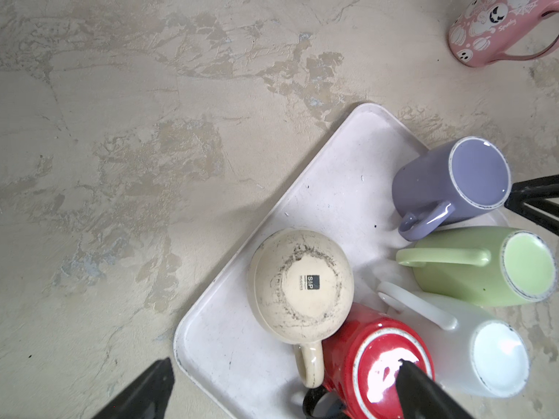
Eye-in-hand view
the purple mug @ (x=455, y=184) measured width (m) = 0.08
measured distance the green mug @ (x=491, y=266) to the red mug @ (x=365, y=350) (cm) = 14
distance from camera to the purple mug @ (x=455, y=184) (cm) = 24
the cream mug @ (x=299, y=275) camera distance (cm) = 20
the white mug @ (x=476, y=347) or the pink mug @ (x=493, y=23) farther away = pink mug
